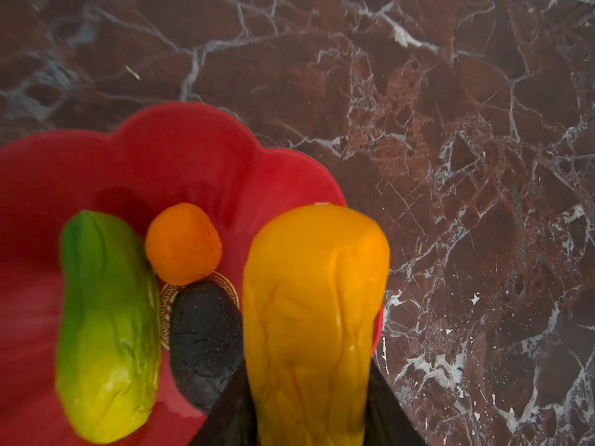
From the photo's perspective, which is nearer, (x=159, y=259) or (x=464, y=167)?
(x=159, y=259)

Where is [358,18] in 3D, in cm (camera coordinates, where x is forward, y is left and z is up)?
(27.1, -6.8, 21.1)

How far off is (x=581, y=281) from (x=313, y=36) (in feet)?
1.493

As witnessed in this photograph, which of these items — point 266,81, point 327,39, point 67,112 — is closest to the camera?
point 67,112

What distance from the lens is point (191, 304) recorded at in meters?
0.156

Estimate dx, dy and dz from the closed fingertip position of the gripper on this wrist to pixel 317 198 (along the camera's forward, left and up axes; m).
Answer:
(0.092, -0.012, 0.068)

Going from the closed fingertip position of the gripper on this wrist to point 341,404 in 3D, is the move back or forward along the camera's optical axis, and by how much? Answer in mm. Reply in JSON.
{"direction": "back", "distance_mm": 33}

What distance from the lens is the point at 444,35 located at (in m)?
0.306

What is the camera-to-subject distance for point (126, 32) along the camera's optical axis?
205 mm

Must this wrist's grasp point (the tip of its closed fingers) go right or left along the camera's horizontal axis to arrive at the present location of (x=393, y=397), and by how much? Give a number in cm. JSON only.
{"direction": "right", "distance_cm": 2.3}

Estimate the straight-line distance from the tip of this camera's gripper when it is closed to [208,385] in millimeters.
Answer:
86

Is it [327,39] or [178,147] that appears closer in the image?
[178,147]

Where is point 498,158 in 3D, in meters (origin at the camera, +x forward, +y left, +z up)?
(0.307, -0.256, 0.076)

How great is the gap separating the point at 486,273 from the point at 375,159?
0.181m

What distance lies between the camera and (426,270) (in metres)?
0.257

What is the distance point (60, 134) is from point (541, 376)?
0.492 meters

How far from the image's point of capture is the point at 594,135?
376 millimetres

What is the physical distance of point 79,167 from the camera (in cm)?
15.0

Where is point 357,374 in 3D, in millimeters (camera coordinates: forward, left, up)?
(62, -15, -35)

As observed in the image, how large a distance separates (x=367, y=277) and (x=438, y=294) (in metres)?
0.243

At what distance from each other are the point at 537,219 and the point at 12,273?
50.3cm

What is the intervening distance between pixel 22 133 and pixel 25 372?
0.144 m

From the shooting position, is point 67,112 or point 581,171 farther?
point 581,171

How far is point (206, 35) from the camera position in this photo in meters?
0.223

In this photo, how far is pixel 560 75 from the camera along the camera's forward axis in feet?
1.202

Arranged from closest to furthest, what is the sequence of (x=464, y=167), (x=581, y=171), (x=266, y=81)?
(x=266, y=81), (x=464, y=167), (x=581, y=171)

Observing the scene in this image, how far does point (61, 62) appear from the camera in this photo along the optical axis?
190 mm
